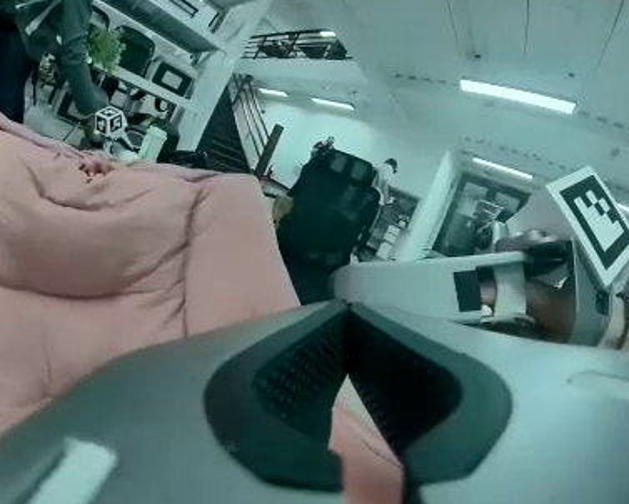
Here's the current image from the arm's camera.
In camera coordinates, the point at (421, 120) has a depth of 3.958 meters.
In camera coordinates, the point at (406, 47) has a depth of 2.371 meters.
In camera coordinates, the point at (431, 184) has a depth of 4.078 meters.
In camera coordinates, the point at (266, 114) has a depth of 5.544 meters.
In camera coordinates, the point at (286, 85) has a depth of 5.034 meters.
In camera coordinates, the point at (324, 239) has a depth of 1.612 meters.
